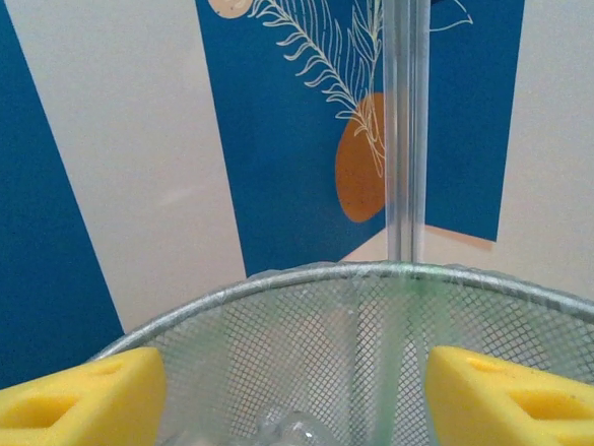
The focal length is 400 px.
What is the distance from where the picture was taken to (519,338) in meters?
0.18

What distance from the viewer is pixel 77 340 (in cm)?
28.6

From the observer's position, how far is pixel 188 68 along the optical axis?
0.983ft

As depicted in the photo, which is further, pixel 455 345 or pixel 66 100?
pixel 66 100

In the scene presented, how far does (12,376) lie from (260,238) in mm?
223

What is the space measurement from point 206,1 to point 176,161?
123 mm

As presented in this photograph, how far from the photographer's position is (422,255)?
1.939ft

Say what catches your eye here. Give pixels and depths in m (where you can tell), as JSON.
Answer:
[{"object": "clear bottle", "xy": [287, 438]}, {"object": "bin", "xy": [369, 272], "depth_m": 0.202}]

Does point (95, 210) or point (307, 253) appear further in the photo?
point (307, 253)

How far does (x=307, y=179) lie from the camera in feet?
1.40

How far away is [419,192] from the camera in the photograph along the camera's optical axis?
55.1 centimetres

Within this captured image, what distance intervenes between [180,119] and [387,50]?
290mm

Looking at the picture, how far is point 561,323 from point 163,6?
0.30 metres

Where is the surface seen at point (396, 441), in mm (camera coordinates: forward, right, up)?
(231, 57, -126)

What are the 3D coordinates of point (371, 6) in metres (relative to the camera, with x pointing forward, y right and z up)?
(0.442, 0.083, 0.241)

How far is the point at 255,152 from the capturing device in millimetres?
367

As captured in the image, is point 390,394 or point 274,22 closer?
point 390,394

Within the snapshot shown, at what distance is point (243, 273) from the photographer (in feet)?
1.28
